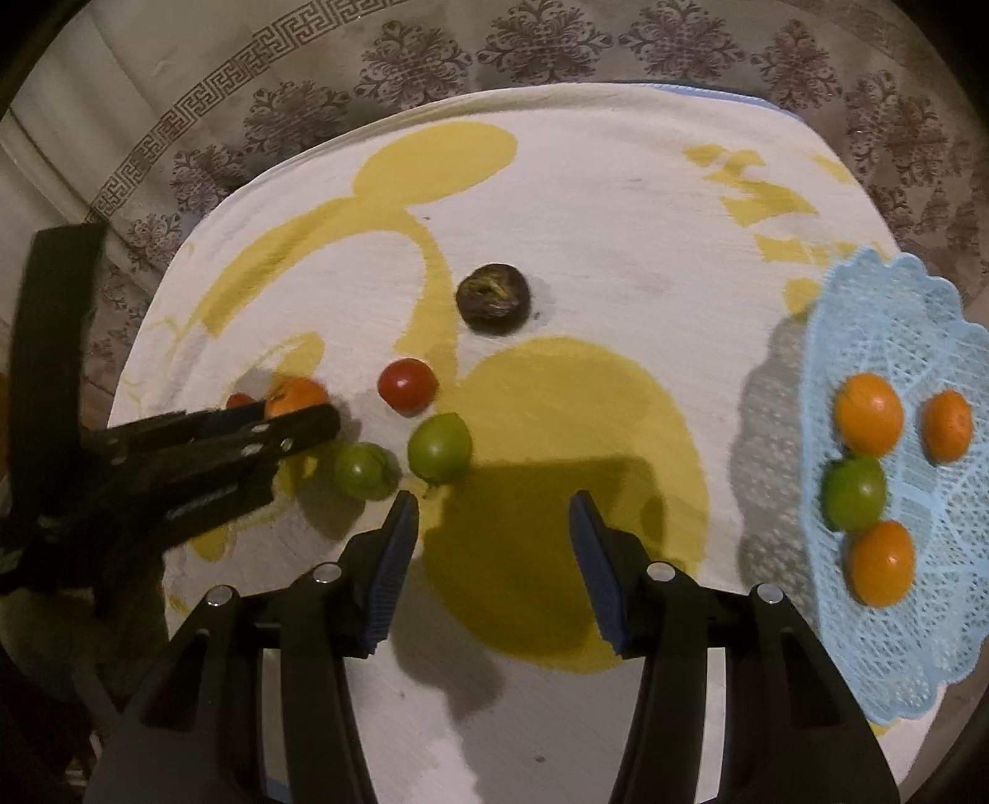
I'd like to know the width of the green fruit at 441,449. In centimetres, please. 3.0
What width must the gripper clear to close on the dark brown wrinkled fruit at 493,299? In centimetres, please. 3.9
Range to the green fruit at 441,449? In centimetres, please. 16.1
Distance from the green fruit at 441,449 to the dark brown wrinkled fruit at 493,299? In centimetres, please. 7.6
